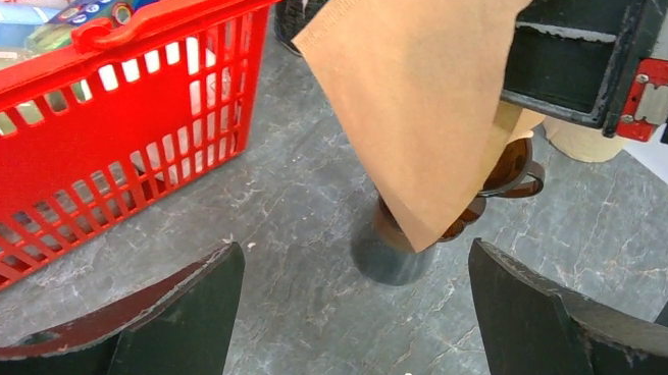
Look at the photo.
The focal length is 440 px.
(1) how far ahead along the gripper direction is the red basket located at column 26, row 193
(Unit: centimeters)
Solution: Something like 12.3 cm.
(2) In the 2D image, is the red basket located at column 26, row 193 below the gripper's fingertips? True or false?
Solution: False.
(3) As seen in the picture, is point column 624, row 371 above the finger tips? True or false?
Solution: False.
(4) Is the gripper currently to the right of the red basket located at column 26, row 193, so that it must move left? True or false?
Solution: True
